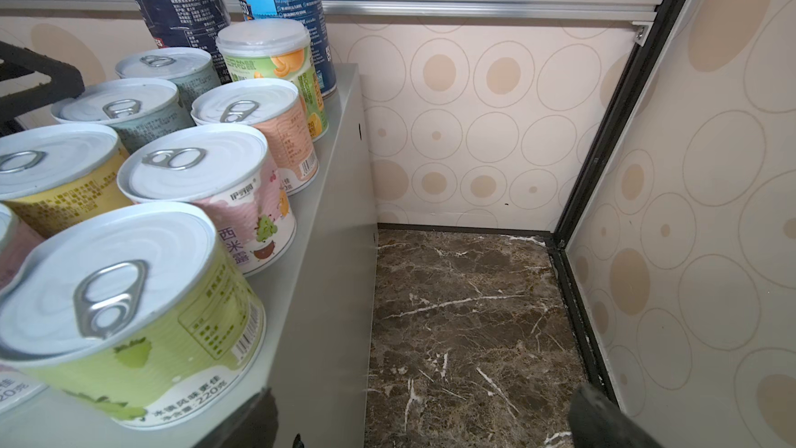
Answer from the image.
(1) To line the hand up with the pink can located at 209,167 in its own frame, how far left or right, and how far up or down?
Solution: left 11.8 cm and up 4.3 cm
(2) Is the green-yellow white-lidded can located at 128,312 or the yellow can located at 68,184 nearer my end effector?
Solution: the green-yellow white-lidded can
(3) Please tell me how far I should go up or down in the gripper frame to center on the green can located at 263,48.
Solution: up 10.3 cm
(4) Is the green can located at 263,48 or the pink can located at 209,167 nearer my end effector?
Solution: the pink can
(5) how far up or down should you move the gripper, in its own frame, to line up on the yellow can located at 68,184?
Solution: up 3.9 cm
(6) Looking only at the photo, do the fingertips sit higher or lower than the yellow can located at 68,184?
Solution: lower
